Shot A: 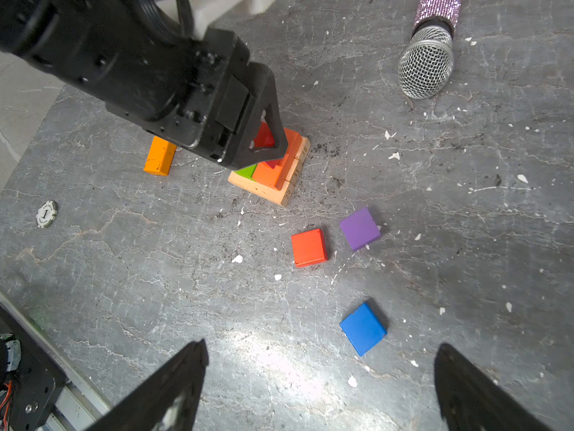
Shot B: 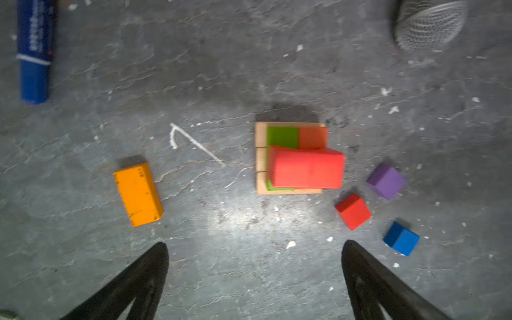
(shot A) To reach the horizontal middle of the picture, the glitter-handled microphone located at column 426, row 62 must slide left.
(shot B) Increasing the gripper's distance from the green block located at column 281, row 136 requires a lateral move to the left.
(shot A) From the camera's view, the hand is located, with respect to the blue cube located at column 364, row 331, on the left.
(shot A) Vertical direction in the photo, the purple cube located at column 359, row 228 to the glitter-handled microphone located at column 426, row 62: up.
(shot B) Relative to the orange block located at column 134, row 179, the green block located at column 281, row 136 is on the right in the image.
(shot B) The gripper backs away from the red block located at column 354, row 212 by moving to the left.
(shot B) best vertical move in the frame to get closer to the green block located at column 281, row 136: up
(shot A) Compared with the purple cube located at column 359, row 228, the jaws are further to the left in the image.
